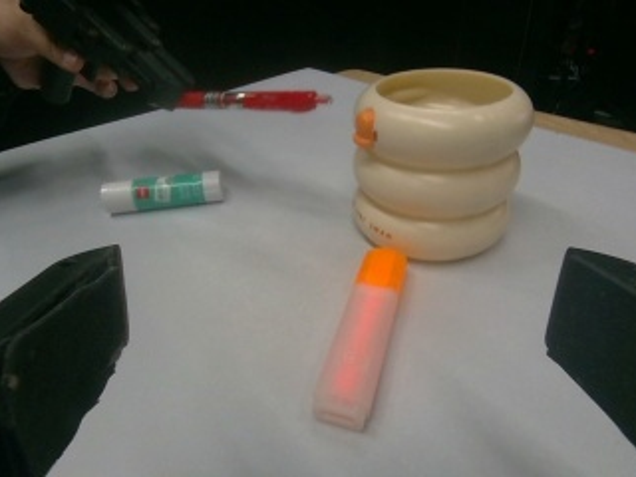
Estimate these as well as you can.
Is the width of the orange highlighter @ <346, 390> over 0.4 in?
yes
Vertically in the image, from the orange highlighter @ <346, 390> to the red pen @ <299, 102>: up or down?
up
